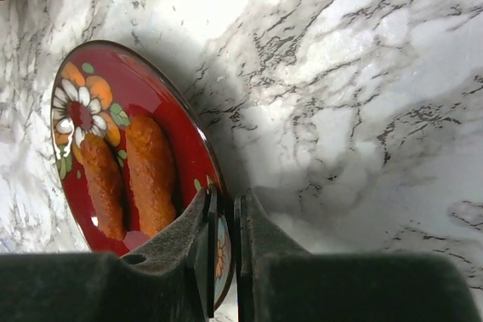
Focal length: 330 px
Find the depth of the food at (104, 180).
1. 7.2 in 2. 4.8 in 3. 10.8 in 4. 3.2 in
1
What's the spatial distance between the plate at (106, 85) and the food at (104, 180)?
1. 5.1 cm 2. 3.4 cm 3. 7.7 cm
1
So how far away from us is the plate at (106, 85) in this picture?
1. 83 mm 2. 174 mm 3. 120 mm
2
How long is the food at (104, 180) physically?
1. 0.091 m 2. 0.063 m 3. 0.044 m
2
